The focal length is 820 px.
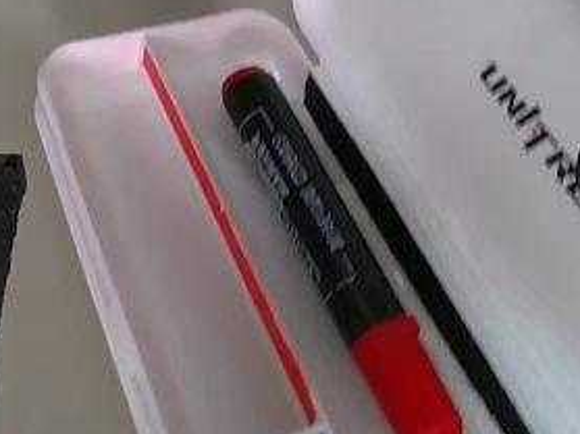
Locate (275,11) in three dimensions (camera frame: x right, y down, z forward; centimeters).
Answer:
(-0.6, -8.2, 32.1)

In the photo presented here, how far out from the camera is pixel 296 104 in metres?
0.275

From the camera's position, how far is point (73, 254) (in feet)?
0.798

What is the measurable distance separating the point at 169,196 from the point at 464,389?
10.3 cm

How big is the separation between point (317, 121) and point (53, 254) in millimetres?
94

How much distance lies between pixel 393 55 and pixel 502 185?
0.181ft

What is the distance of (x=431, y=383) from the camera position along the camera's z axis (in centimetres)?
22.0

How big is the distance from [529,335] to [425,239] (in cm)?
3.9

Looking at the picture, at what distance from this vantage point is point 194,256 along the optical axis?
9.70 inches

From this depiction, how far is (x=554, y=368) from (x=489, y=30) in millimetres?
90

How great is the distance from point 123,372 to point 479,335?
3.79 inches

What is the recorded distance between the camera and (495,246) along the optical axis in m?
0.232

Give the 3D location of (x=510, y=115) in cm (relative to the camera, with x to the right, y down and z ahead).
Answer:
(5.8, -2.7, 21.8)

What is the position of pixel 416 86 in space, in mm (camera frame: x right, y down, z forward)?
(38, -40, 246)

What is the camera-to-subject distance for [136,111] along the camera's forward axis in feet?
0.887

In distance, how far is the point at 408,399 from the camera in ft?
0.714

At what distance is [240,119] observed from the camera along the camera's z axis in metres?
0.259

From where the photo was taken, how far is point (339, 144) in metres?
0.263
